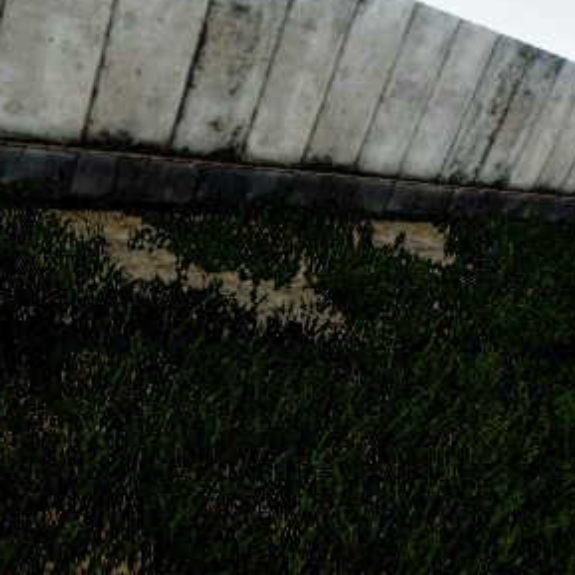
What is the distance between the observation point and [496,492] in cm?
531

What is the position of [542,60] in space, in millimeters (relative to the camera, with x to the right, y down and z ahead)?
(4971, -4495, 12401)

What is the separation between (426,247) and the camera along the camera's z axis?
37.6ft

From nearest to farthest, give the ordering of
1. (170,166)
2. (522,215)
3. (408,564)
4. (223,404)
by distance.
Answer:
(408,564) → (223,404) → (170,166) → (522,215)

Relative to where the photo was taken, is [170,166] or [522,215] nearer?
[170,166]

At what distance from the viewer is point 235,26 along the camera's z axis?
25.6 ft

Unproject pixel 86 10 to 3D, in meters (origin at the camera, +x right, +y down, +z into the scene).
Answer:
(-2.24, -3.07, 6.56)

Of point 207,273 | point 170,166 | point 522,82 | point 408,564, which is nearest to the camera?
point 408,564

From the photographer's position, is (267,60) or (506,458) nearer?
(506,458)

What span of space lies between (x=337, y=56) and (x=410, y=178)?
3.39 meters

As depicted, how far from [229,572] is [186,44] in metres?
5.99

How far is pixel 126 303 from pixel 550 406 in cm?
428

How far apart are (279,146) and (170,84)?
87.9 inches

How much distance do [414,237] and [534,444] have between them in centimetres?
630

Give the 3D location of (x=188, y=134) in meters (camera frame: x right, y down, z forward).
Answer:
(-1.35, -2.08, 8.29)

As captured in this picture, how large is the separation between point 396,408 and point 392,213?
691cm

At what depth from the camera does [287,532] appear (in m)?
4.23

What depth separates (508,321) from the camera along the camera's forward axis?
8895mm

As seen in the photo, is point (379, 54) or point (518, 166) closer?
point (379, 54)

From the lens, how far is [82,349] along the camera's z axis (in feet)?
17.3

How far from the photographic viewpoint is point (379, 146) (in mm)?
10813

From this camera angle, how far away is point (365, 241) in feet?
32.4

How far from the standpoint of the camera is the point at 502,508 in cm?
510
